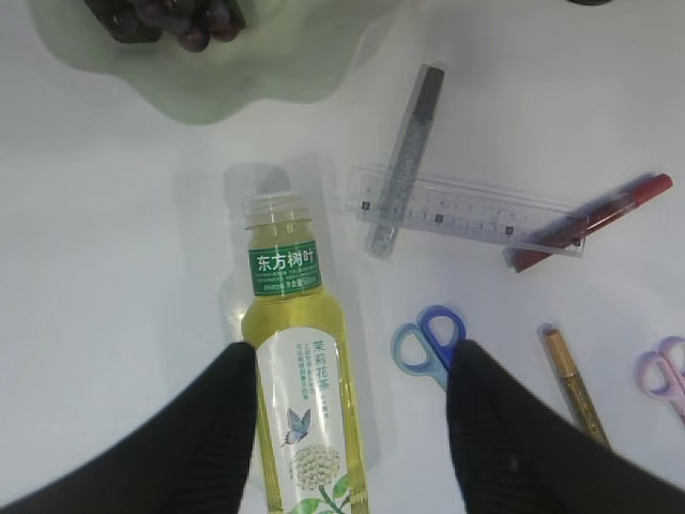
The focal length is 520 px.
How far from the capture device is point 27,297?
32.2 centimetres

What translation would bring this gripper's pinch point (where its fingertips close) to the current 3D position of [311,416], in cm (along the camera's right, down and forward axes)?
(-1.9, 6.5, 16.9)

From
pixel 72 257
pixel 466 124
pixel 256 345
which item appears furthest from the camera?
pixel 466 124

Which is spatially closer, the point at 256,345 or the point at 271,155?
the point at 256,345

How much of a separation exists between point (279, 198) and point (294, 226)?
0.018m

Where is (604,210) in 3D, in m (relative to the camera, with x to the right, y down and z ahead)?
(0.183, -0.020, 0.371)

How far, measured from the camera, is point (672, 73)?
0.383 meters

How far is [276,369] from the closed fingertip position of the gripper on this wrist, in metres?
0.175

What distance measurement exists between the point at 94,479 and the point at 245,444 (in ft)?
0.143

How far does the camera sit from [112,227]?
32.7 cm

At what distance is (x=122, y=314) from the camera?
1.085ft

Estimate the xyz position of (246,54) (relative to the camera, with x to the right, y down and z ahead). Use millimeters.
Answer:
(-60, -115, 330)

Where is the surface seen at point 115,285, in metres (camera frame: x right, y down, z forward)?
(-0.141, 0.029, 0.329)

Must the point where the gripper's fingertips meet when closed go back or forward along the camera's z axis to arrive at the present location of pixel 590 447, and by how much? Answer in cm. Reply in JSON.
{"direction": "back", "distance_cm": 4.3}

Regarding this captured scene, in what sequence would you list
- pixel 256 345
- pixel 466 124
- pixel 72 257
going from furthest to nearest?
pixel 466 124 → pixel 72 257 → pixel 256 345

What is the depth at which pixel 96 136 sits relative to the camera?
0.323 metres

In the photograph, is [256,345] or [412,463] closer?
[256,345]

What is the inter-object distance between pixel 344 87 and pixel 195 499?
302 millimetres

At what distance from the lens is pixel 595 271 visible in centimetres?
38.1

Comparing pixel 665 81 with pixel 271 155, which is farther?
pixel 665 81

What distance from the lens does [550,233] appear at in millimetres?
368

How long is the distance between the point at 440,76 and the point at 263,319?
0.194 meters

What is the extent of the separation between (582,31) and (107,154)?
0.327 meters

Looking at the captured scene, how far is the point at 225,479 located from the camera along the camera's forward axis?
0.310 ft

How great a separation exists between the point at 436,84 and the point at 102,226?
0.755 ft

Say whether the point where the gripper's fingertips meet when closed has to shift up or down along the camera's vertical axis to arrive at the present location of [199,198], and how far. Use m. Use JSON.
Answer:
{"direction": "up", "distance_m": 0.058}

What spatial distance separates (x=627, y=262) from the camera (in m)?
0.385
